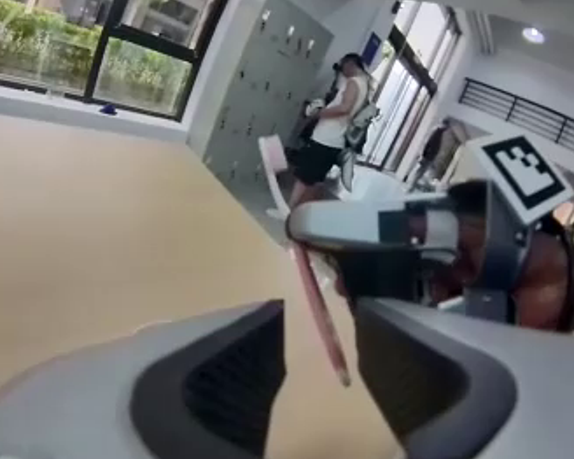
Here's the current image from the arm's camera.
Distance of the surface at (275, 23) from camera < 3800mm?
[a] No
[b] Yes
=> [b] Yes
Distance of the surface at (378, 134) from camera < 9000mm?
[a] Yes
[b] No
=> [a] Yes
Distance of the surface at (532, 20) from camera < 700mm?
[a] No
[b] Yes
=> [a] No
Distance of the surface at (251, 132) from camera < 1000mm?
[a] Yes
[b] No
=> [b] No
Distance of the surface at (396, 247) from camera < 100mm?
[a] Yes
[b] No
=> [b] No
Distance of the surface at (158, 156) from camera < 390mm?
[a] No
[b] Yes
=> [a] No
